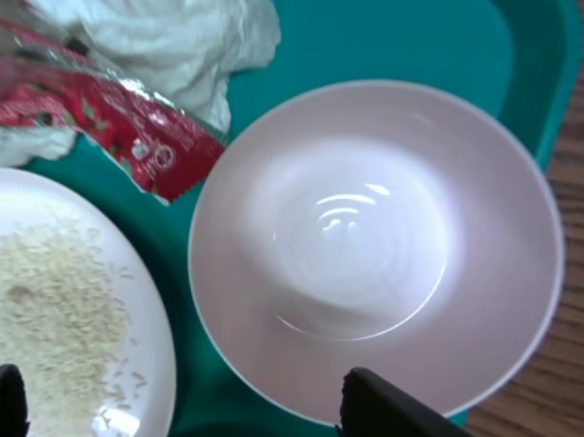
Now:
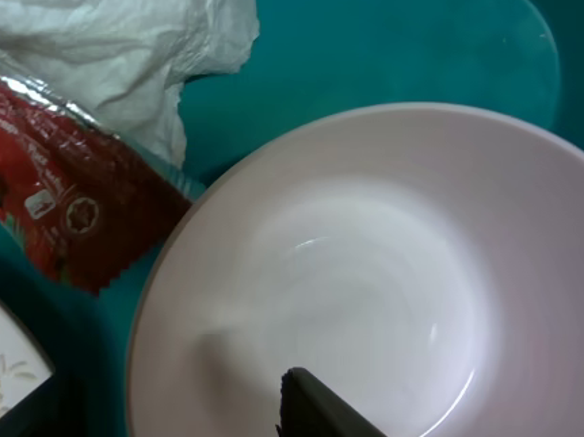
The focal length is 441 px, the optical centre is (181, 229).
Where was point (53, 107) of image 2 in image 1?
[146, 96]
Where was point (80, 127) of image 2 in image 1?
[161, 107]
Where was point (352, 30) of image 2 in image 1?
[350, 31]
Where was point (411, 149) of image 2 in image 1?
[369, 110]
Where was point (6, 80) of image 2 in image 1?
[121, 82]
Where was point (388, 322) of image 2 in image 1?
[376, 238]
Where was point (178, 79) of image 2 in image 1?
[224, 74]
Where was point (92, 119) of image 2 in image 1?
[168, 102]
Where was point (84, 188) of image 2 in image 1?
[164, 141]
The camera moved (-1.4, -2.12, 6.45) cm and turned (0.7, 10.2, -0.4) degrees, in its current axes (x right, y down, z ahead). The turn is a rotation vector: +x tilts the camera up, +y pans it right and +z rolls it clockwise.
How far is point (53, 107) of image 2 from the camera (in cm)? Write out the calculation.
Same point in image 1: (146, 96)
Lens distortion: small
Corrected for the turn = (146, 96) rotated by (-0.7, -10.2, 0.4) degrees = (66, 97)
Parallax in x = 66 − 53 = 13 px
Pixels from centre = 66 − 181 = -115 px
Depth = (focal length × move right − pixels from centre × move ahead) / parallax = (441 × (-1.4) − (-115) × 6.45) / 13 = (-617.4 − (-741.75)) / 13 = 124.35 / 13 = 9.6 cm
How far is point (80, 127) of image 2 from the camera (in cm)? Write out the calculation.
Same point in image 1: (161, 107)
Lens distortion: small
Corrected for the turn = (161, 107) rotated by (-0.7, -10.2, 0.4) degrees = (82, 110)
Parallax in y = 110 − 127 = -17 px
Pixels from centre = 110 − 229 = -119 px
Depth = (focal length × move down − pixels from centre × move ahead) / parallax = (441 × (-2.12) − (-119) × 6.45) / (-17) = (-934.92 − (-767.55)) / (-17) = -167.37 / (-17) = 9.8 cm
